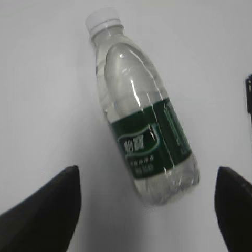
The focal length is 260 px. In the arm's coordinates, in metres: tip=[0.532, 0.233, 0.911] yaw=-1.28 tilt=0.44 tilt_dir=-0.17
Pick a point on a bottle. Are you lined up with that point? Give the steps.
Bottle: at (142, 132)
Spot straight below the gripper: (116, 155)
Error right in the image ≈ 0.016 m
Error up in the image ≈ 0.025 m
Image right, in the arm's axes = (cos(yaw), sin(yaw)) = (cos(-1.28), sin(-1.28)) = (0.287, -0.958)
Image up, in the arm's axes = (-sin(yaw), cos(yaw)) = (0.958, 0.287)
Move = error right × image right + error up × image up = 0.016 × (0.287, -0.958) + 0.025 × (0.958, 0.287) = (0.029, -0.008) m
Goal = tip + move = (0.532, 0.233) + (0.029, -0.008) = (0.561, 0.225) m
Length of the move = √(0.029² + (-0.008)²) = 0.030 m
Lined up (within 0.02 m)? 0.030 ≥ 0.02, so no
